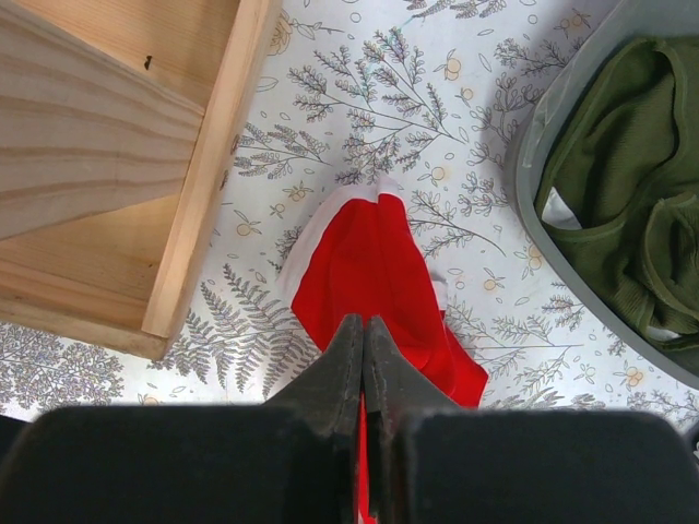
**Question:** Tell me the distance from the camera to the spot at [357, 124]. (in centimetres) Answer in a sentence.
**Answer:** As far as I can tell, the spot at [357, 124] is 30.8 cm from the camera.

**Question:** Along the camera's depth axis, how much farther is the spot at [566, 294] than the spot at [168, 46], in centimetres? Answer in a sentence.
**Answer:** Relative to the spot at [168, 46], the spot at [566, 294] is further back by 7.0 cm.

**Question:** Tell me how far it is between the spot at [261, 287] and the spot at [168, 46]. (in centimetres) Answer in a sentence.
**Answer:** The estimated distance from the spot at [168, 46] to the spot at [261, 287] is 15.7 cm.

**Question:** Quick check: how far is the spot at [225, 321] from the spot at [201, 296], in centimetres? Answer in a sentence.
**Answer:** The distance separating the spot at [225, 321] and the spot at [201, 296] is roughly 2.3 cm.

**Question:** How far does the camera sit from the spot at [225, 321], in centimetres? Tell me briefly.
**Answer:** The spot at [225, 321] is at a depth of 32.5 cm.

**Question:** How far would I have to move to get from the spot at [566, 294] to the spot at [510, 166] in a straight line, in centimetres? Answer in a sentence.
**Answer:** Measured point to point, the spot at [566, 294] and the spot at [510, 166] are 11.3 cm apart.

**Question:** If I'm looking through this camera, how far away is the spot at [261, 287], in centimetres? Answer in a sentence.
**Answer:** The distance from the camera to the spot at [261, 287] is 32.3 cm.

